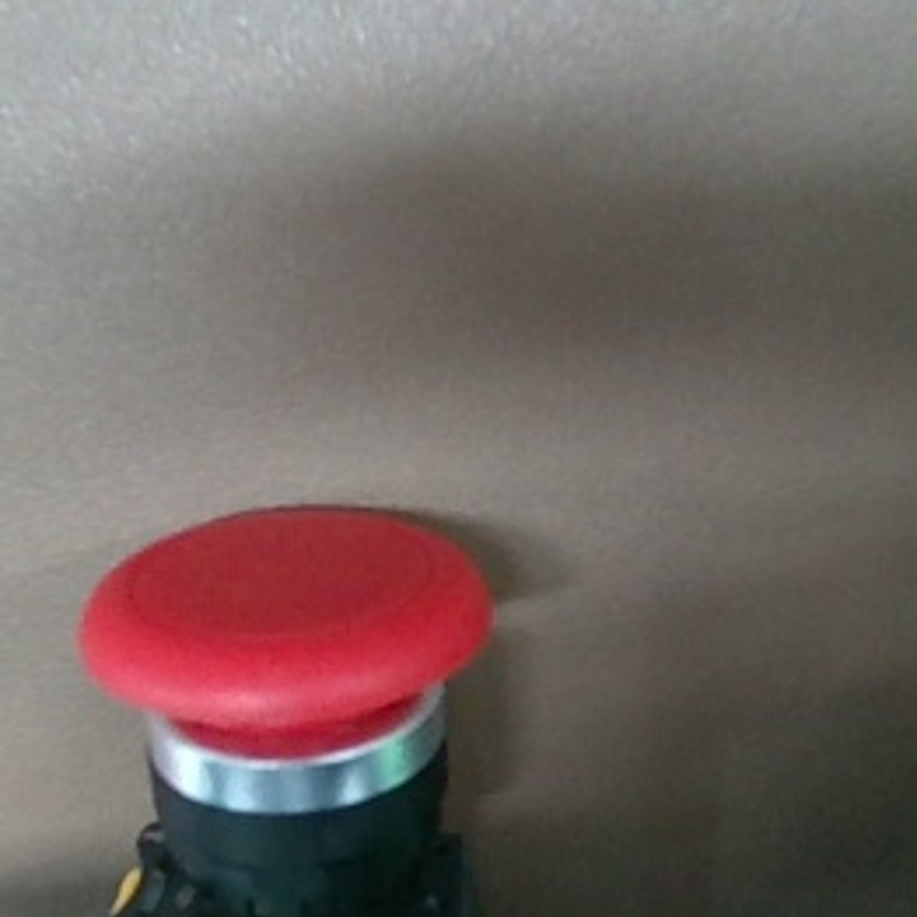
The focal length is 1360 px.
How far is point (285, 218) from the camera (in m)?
0.135
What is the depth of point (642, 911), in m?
0.156
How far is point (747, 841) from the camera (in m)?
0.152
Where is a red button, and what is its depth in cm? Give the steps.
Position in the image: (271, 628)
Endpoints: (82, 631), (488, 631)
Span in the image = 488 - 82 = 406 px
Real span ≈ 3.9 cm
Distance = focal length * real span / span in the image = 1360 * 3.9 / 406 = 13.1 cm
